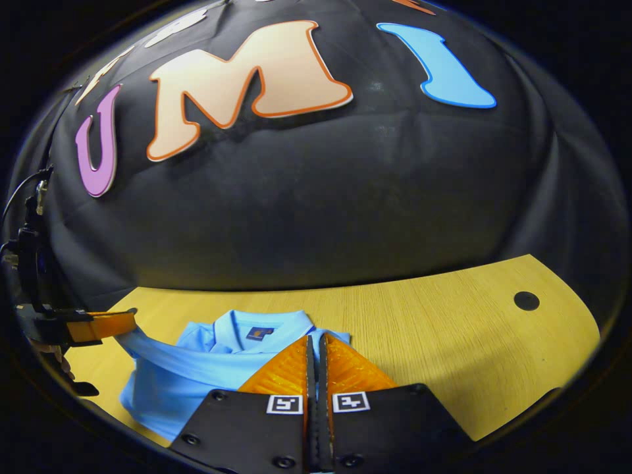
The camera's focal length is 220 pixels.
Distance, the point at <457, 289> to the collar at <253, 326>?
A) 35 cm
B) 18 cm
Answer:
A
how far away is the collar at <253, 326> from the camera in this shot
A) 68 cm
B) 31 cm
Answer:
B
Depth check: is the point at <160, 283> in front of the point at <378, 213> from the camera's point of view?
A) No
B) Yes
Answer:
A
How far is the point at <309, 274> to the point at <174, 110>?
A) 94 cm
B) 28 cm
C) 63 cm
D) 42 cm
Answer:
D
